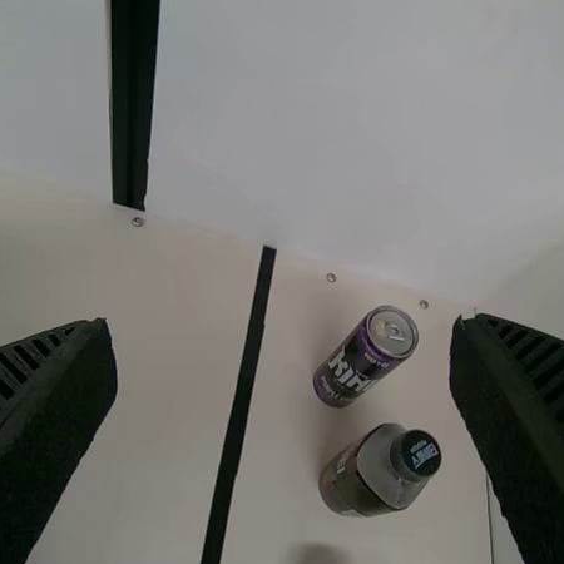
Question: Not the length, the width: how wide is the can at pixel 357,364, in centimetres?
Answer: About 5.1 cm

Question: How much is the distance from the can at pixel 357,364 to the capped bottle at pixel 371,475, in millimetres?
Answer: About 108 mm

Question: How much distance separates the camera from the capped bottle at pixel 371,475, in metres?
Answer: About 0.422 m

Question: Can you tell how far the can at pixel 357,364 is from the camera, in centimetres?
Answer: About 48.5 cm

